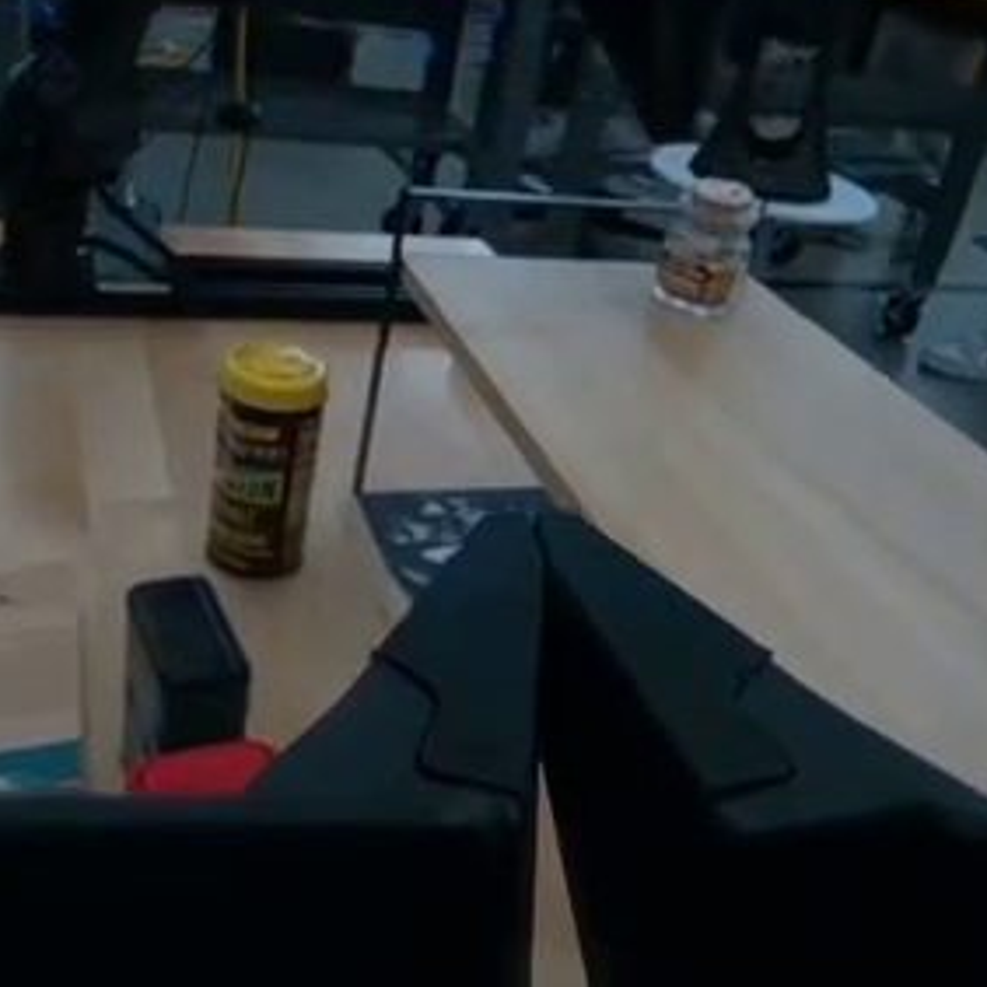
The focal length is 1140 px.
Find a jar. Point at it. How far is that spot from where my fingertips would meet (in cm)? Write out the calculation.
Where the fingertips would meet: pixel (534, 556), depth ≈ 10.9 cm
Jar: pixel (712, 232), depth ≈ 54.4 cm
Ahead = object depth - fingertip depth = 54.4 - 10.9 = 43.5 cm
Right of the fingertips ≈ 12.7 cm
Down from the fingertips ≈ -8.0 cm
Distance = sqrt(ahead^2 + right^2 + down^2) = sqrt(43.5^2 + 12.7^2 + (-8.0)^2) = 46.0 cm
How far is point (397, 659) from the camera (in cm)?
7.4
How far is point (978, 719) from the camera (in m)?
0.310
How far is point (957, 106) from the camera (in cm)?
304.6
